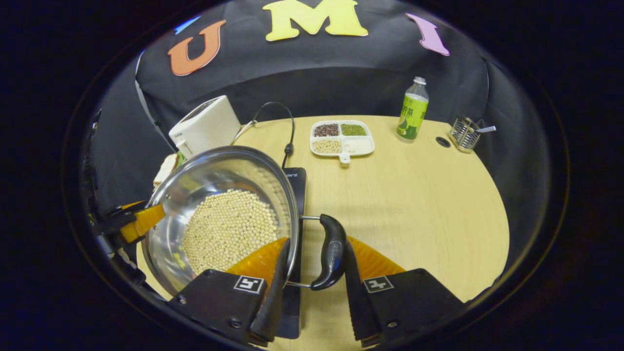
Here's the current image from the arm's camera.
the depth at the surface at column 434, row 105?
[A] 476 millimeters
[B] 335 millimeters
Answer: A
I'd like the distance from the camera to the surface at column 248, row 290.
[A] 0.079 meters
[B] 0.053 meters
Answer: B
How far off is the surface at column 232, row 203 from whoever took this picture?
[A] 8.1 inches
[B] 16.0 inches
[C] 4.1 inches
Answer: A
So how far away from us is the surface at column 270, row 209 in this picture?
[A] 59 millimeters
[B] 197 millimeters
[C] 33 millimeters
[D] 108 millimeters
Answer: B
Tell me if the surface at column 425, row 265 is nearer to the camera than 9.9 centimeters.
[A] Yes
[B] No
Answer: B
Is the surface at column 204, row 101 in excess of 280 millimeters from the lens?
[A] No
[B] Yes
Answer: B
